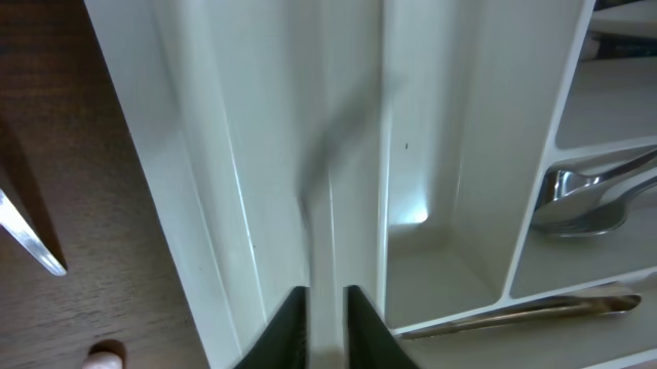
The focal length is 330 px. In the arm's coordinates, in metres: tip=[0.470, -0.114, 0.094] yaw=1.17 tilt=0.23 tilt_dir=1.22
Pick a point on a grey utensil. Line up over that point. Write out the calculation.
Grey utensil: pixel (606, 218)
Where the gripper would land: (287, 169)
Error right in the image ≈ 0.231 m
Error up in the image ≈ -0.054 m
Image right, in the arm's axes = (cos(yaw), sin(yaw)) = (cos(1.17), sin(1.17)) = (0.390, 0.921)
Image up, in the arm's axes = (-sin(yaw), cos(yaw)) = (-0.921, 0.390)
Move = error right × image right + error up × image up = 0.231 × (0.390, 0.921) + (-0.054) × (-0.921, 0.390) = (0.140, 0.192) m
Goal = tip + move = (0.470, -0.114) + (0.140, 0.192) = (0.610, 0.078) m
Distance to move = √(0.140² + 0.192²) = 0.238 m
Lined up to begin with (within 0.02 m)? 0.238 ≥ 0.02, so no
